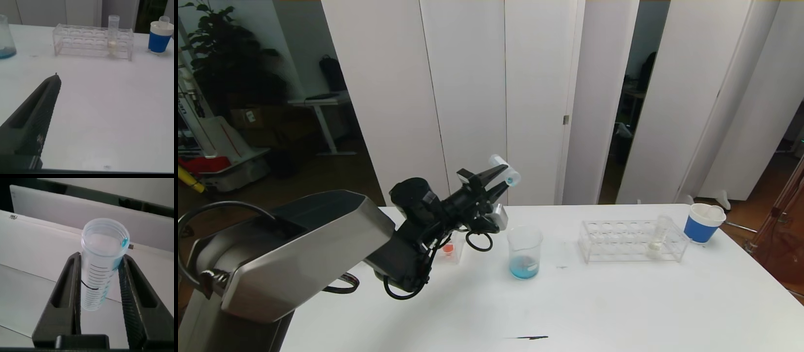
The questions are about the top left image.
(1) In this photo, does pixel column 37, row 21 lie less than 900 millimeters from the point the shot was taken from?
Solution: Nope
(2) Along the viewing direction, how far away is the rack at column 84, row 39 (mm)?
Solution: 510
(3) Range to pixel column 110, row 55 (mm)?
Solution: 491
(4) which one is more distant pixel column 123, row 100 or pixel column 170, row 136
Solution: pixel column 123, row 100
(5) Which is nearer to the camera, would you say: pixel column 173, row 157 or pixel column 156, row 80?
Solution: pixel column 173, row 157
(6) What distance is there between pixel column 110, row 55 and pixel column 173, row 157 (mm)?
Solution: 338
(7) What's the 3D distance the rack at column 84, row 39 to pixel column 37, row 21 (mm)?
Solution: 1098
